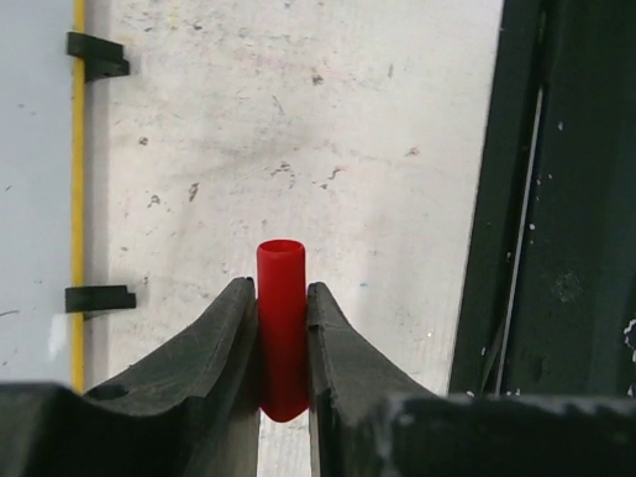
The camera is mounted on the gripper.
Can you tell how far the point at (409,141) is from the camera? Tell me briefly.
29.8 cm.

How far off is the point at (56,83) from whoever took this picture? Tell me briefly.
Estimated at 28.5 cm.

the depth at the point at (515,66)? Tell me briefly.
Roughly 29.9 cm.

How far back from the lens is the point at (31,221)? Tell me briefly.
About 26.7 cm.

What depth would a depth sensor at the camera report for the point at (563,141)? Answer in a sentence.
The camera is 29.1 cm from the point at (563,141).

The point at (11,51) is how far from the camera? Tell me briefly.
Maybe 27.0 cm.

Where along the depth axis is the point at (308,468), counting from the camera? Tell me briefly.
Depth: 28.0 cm.

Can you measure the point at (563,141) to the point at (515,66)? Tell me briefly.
Estimated: 5.0 cm.

